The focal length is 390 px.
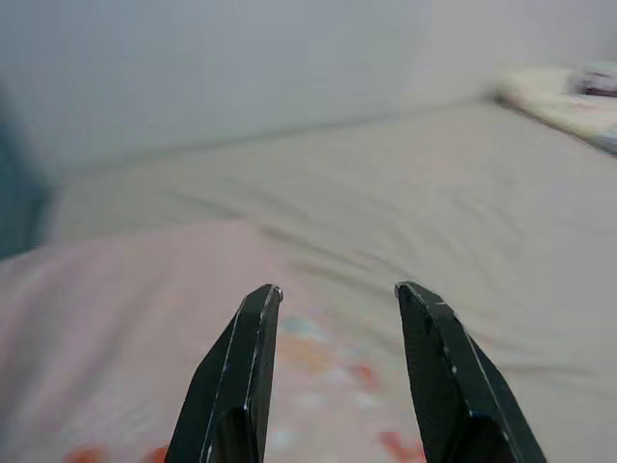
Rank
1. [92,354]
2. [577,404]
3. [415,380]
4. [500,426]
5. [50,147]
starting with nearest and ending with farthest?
[500,426], [415,380], [92,354], [577,404], [50,147]

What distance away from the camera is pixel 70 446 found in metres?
0.296

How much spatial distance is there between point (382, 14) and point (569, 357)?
30.59 inches

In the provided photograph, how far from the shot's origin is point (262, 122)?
0.920 m

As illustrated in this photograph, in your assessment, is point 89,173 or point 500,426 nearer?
point 500,426

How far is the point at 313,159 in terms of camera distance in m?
0.878

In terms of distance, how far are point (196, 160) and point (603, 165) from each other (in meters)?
0.934

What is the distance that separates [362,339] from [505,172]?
583 millimetres

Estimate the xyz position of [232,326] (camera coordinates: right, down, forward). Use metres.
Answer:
(-0.017, 0.021, 0.086)

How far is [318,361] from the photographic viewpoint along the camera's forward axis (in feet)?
1.300

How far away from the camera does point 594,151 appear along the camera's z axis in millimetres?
952

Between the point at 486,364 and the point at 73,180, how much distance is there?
941mm

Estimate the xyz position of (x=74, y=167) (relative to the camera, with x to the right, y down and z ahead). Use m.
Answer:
(-0.501, -0.135, 0.836)

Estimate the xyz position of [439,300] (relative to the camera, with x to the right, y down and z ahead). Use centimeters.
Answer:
(3.1, 1.7, 9.4)

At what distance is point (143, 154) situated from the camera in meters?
0.862

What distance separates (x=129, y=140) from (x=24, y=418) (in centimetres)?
64.4

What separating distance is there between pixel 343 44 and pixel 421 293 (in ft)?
2.981

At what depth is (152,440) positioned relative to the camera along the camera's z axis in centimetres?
30.0

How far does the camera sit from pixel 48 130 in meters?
0.790

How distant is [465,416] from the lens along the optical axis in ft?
0.221

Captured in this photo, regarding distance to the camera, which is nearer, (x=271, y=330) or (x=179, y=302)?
(x=271, y=330)

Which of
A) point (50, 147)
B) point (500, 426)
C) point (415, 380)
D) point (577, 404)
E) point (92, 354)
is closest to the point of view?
point (500, 426)

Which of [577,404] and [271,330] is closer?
[271,330]
